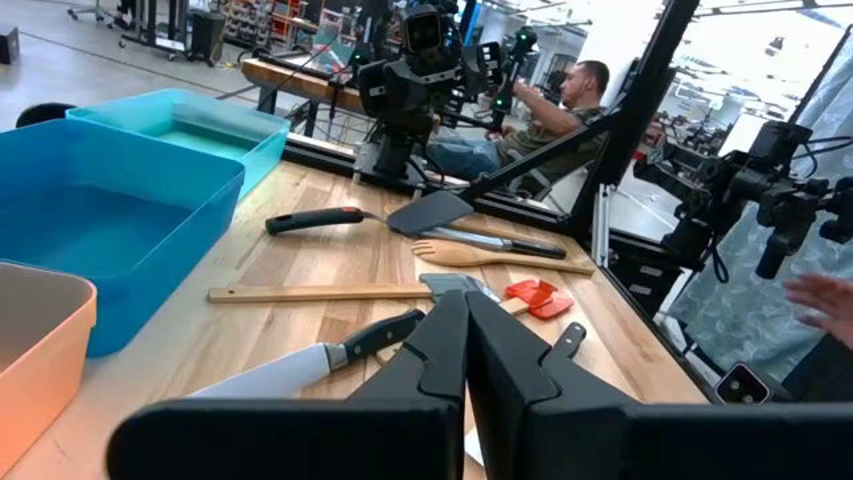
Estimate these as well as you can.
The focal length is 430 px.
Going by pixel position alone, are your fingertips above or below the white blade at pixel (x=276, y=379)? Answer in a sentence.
In the camera image, the fingertips are above the white blade at pixel (x=276, y=379).
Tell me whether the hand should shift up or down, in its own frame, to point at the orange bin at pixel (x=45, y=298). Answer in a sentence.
In the gripper's own frame, the vertical direction toward the orange bin at pixel (x=45, y=298) is down.
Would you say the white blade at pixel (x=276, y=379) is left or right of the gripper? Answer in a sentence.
Measured against the claw, the white blade at pixel (x=276, y=379) lies left.
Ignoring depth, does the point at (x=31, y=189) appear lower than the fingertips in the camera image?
No.
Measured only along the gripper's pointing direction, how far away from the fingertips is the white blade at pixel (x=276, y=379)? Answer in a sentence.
For the fingertips to be even with the white blade at pixel (x=276, y=379), the arm must advance 145 mm.
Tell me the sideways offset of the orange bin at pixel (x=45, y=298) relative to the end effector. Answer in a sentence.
Seen from the wrist camera, the orange bin at pixel (x=45, y=298) is offset from the fingertips by 215 mm to the left.
